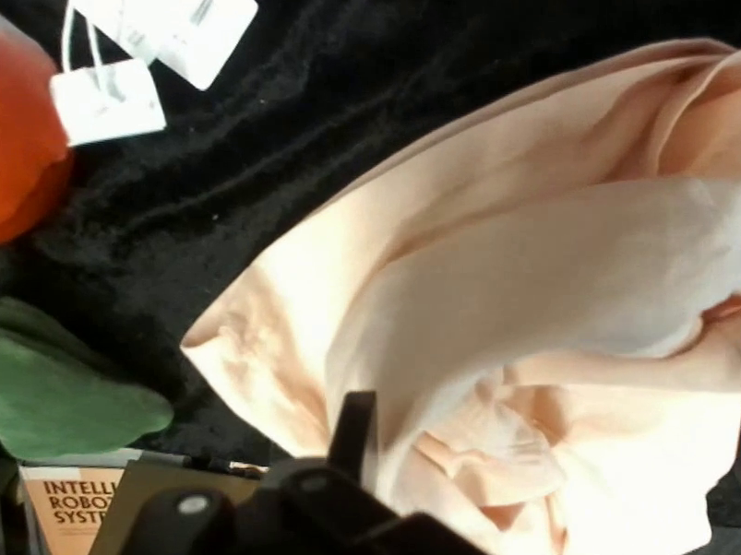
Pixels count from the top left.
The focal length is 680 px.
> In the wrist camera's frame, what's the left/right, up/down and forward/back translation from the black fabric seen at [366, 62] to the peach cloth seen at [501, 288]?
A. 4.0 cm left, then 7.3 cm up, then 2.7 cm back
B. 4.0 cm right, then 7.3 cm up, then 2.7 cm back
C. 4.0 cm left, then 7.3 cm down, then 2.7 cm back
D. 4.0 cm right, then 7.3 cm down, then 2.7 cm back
D.
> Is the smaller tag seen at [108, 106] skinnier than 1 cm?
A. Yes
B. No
B.
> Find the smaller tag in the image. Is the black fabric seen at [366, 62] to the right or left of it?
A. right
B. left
A.
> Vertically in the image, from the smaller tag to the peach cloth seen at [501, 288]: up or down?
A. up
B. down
B.
